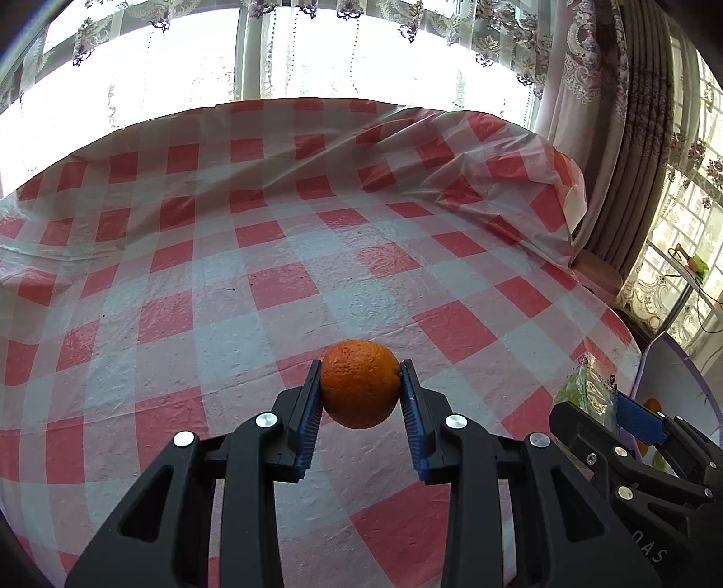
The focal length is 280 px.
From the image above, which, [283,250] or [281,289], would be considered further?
[283,250]

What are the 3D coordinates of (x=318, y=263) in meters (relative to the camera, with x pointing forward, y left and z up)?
(0.277, 0.045, 0.037)

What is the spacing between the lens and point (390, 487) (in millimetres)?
126

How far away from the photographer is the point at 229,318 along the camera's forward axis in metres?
0.209

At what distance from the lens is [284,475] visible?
0.212 ft

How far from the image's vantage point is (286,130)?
16.50 inches

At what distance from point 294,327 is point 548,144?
405 millimetres

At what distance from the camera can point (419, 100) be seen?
1.938 ft

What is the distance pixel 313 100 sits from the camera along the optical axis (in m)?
0.420

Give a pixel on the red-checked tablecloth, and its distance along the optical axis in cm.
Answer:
[271,253], 28.5 cm

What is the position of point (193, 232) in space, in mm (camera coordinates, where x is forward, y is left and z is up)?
(317, 229, 92)

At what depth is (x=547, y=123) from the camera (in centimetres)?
70.8

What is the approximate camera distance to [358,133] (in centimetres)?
45.0

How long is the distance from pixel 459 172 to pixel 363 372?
0.407 meters

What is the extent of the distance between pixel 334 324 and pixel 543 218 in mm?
324

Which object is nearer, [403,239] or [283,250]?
[283,250]

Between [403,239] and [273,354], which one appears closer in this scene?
[273,354]

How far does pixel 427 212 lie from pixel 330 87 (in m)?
0.377
